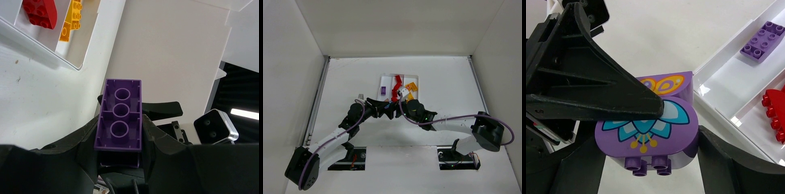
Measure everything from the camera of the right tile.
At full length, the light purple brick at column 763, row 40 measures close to 0.063 m.
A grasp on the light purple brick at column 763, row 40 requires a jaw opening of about 0.035 m.
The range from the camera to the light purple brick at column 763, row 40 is 0.277 m.
